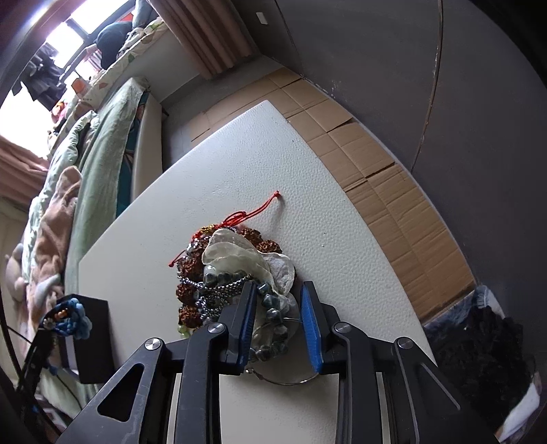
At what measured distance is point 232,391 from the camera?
124 millimetres

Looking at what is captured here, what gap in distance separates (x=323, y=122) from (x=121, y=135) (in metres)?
0.80

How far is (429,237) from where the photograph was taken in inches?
18.75

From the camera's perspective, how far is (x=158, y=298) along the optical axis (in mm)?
174

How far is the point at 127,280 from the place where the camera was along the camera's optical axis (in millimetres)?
200

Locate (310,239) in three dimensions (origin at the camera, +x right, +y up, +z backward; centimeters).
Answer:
(2.2, -0.3, -14.0)

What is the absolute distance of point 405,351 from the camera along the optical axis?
0.06 metres

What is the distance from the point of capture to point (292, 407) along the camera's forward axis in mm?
107

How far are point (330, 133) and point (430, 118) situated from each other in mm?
413

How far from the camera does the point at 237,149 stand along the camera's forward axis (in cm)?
19.2

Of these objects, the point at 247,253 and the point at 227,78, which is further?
the point at 227,78

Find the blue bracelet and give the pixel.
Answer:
[68,316]

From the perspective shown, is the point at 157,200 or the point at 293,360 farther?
the point at 157,200

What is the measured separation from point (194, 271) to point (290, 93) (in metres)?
1.01

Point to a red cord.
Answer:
(253, 213)

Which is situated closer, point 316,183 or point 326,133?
point 316,183

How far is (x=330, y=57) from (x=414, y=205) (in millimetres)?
581

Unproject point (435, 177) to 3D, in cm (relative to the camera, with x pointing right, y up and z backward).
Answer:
(42.5, 15.4, -43.0)

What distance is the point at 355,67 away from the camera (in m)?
0.45
